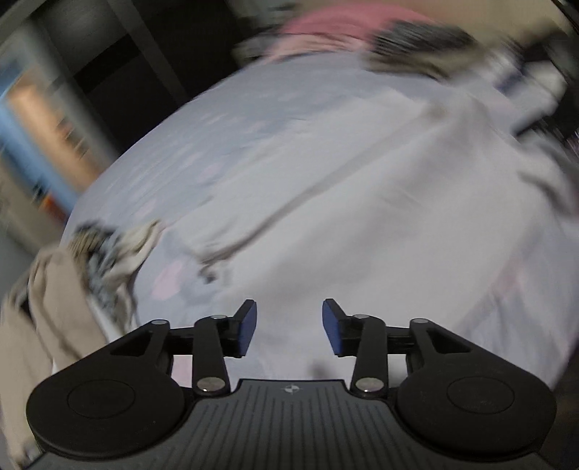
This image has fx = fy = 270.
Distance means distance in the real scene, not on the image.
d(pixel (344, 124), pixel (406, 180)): 20.0 centimeters
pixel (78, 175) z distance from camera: 218.6 centimeters
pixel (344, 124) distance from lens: 43.7 centimeters
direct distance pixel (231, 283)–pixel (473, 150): 35.3 centimeters
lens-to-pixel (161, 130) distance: 110.9 centimeters
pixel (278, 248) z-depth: 31.3 centimeters
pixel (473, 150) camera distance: 28.4 centimeters
